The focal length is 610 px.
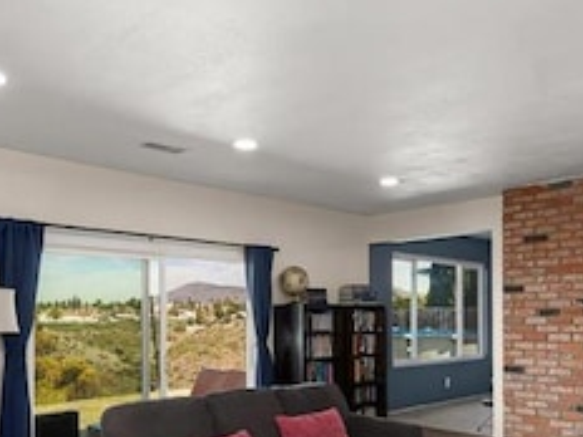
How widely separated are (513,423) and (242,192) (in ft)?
10.8

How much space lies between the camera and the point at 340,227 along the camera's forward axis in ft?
22.9

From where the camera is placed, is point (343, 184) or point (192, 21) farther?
point (343, 184)

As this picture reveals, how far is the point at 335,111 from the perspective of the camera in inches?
143

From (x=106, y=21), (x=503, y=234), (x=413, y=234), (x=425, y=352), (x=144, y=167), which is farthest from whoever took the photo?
(x=425, y=352)

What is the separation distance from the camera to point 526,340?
5.42 meters

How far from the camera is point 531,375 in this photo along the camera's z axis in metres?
5.31

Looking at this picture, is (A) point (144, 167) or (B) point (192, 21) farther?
(A) point (144, 167)

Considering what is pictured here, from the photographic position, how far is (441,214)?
6551 mm

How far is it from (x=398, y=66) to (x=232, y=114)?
106cm

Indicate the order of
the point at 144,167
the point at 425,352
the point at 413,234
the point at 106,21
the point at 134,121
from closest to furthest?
the point at 106,21
the point at 134,121
the point at 144,167
the point at 413,234
the point at 425,352

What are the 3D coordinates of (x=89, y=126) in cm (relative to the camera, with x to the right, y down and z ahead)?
(-124, -53, 387)

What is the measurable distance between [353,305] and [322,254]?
0.68 m

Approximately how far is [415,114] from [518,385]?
3.03 meters

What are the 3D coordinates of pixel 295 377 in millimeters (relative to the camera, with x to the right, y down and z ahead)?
(36, 1611, 5892)

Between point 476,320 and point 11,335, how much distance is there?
698 cm

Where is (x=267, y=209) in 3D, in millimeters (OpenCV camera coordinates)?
(-241, -41, 6168)

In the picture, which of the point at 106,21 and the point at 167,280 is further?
the point at 167,280

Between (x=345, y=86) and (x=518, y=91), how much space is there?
91 centimetres

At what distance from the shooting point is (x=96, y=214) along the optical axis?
483 centimetres

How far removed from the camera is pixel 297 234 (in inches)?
255

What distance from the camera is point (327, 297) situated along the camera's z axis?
21.9ft

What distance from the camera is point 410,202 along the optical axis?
643 centimetres
